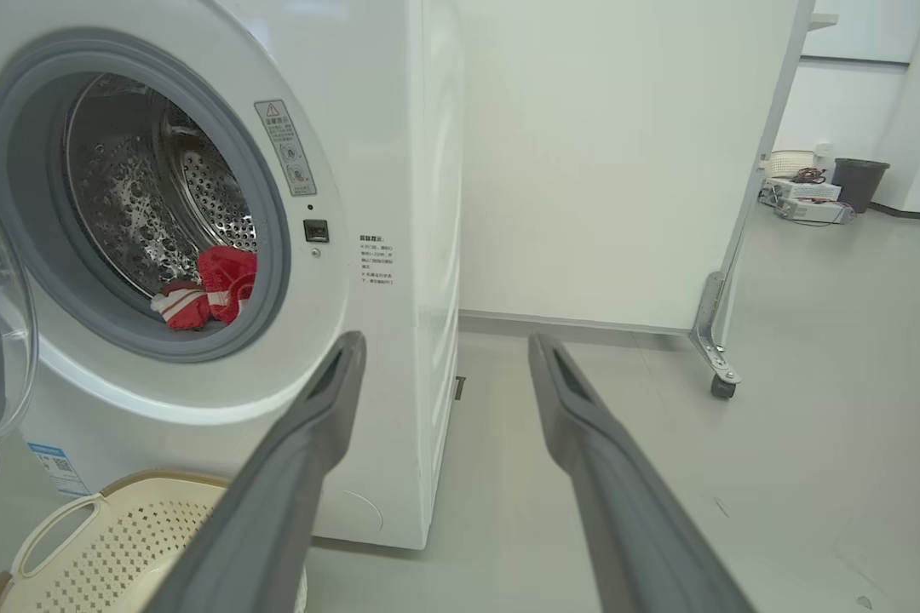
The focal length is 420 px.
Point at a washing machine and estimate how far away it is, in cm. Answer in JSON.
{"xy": [388, 171], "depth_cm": 31.2}
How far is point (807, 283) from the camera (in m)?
1.358
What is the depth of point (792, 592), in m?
0.500
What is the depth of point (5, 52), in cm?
32.2
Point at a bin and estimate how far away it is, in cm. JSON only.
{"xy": [857, 182], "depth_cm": 212.0}
